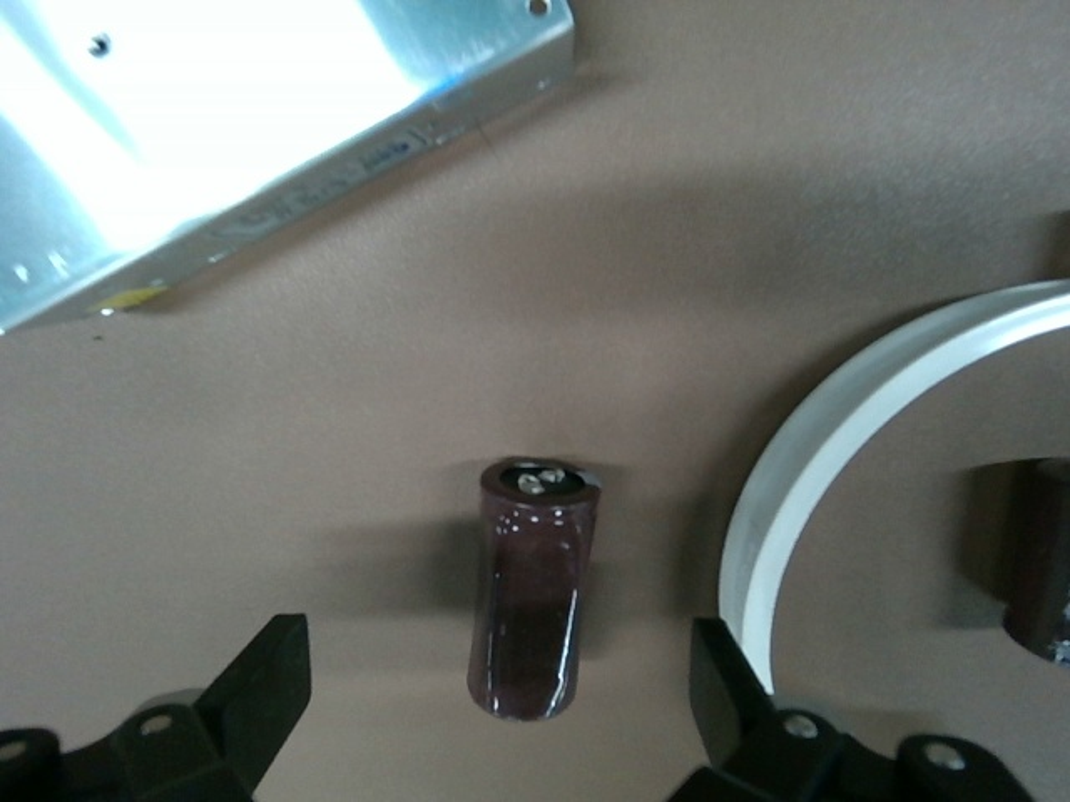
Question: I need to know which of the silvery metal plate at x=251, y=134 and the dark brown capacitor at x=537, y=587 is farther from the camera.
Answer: The dark brown capacitor, it's more distant.

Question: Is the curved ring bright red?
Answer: No, it's white.

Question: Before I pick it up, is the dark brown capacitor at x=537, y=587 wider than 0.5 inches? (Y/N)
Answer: Y.

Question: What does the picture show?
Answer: A gripper's view of a brown surface with dark cylinders, a white ring and a shiny metal object on it.

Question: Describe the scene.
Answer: A dark brown cylinder with two metal terminals on its end lies on a plain brownish surface between two black gripper fingers. A shiny silvery metal object is at the upper left, and part of a white ring curves in from the right. Another dark cylinder is partly visible inside the ring.

